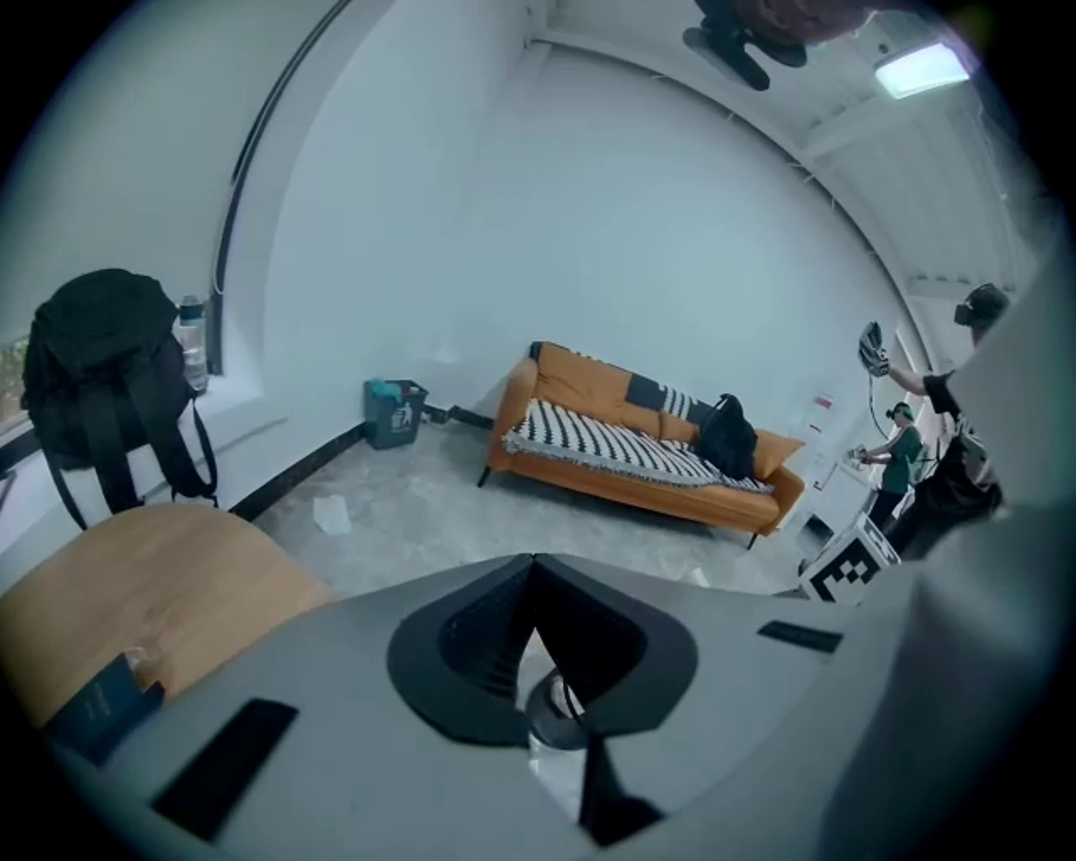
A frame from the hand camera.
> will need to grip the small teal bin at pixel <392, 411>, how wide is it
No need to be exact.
Close to 10 inches.
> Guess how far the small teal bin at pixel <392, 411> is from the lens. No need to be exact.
About 40 inches from the camera.
